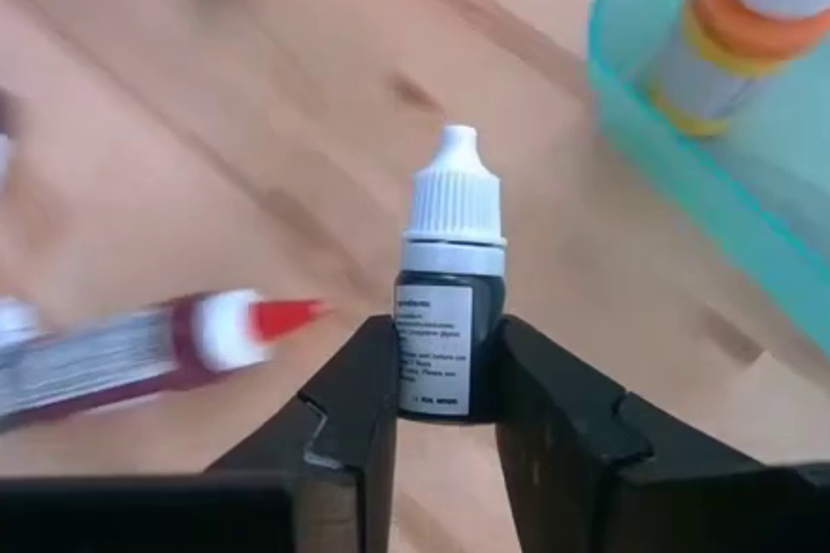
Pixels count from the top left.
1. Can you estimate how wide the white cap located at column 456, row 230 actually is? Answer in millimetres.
14
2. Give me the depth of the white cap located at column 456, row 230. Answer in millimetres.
99
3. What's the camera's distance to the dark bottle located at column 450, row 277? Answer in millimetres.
97
